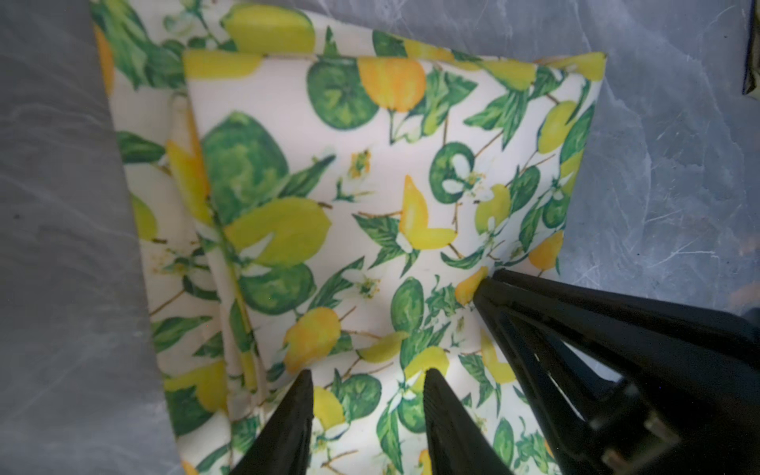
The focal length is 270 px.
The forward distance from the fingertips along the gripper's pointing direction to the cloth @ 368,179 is 2cm.
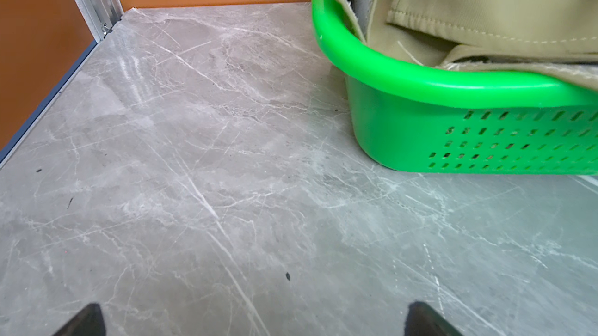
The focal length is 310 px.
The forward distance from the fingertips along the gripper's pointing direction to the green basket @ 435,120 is 8cm.
